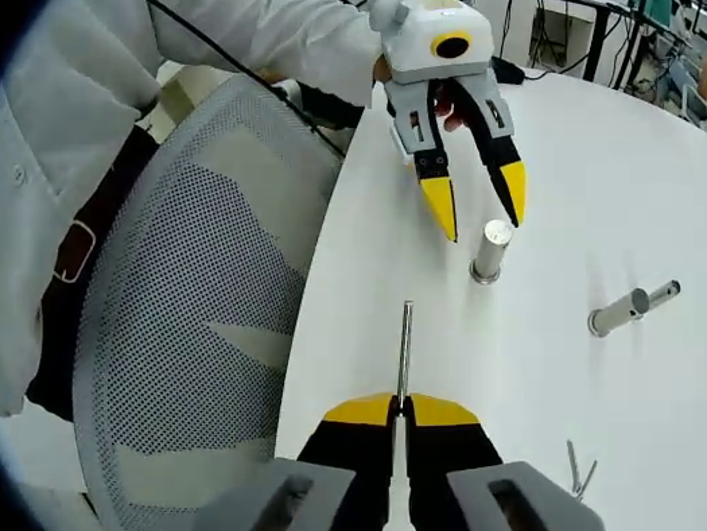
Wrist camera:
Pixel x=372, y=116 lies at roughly 353 mm from the camera.
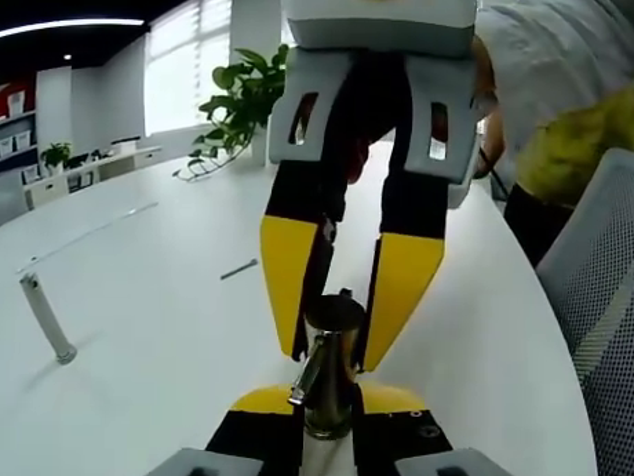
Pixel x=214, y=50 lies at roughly 2628 mm from the camera.
